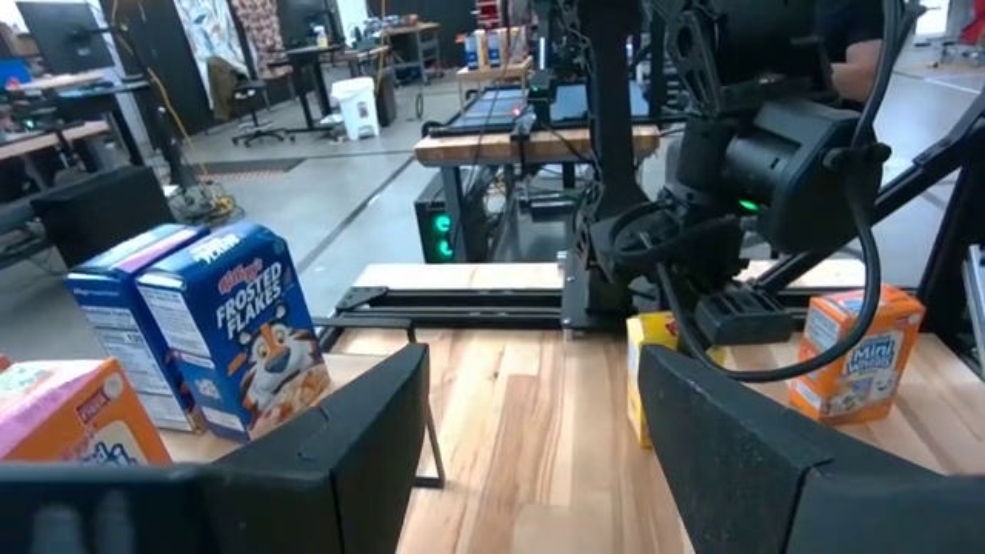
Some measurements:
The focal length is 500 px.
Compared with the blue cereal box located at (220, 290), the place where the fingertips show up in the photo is lower.
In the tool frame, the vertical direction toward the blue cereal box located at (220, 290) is down.
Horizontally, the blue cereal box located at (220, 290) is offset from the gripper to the left.
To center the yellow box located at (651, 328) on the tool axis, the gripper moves 12.4 cm right and 13.0 cm down.
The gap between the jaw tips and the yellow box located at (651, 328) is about 34.6 cm.
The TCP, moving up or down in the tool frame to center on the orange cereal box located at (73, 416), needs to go 5.6 cm down.
